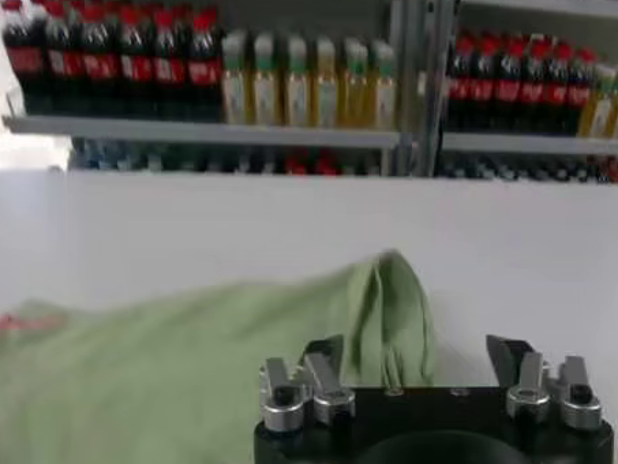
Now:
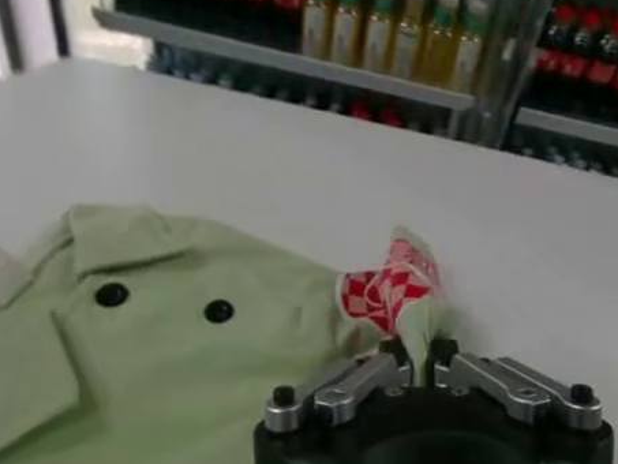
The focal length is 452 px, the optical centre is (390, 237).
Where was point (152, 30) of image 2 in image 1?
[68, 127]
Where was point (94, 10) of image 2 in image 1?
[4, 118]
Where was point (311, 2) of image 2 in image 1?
[228, 74]
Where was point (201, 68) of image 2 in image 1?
[126, 156]
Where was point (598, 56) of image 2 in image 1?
[501, 76]
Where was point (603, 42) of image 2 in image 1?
[503, 64]
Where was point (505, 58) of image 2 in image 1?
[420, 92]
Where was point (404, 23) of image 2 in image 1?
[321, 78]
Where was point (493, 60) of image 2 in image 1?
[409, 97]
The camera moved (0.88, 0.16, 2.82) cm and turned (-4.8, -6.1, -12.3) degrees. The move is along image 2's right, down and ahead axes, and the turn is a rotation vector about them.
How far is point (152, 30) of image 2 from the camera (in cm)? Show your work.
Match in image 1: (68, 127)
Lens distortion: small
With the camera's turn undone = (68, 127) rotated by (4.8, 6.1, 12.3) degrees = (160, 35)
Parallax in x = 160 - 152 = 8 px, too small to triangulate
Depth ≈ 101.0 cm
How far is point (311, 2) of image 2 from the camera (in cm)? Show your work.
Match in image 1: (228, 74)
Lens distortion: small
With the camera's turn undone = (228, 74) rotated by (4.8, 6.1, 12.3) degrees = (318, 9)
Parallax in x = 318 - 311 = 7 px, too small to triangulate
Depth ≈ 99.9 cm
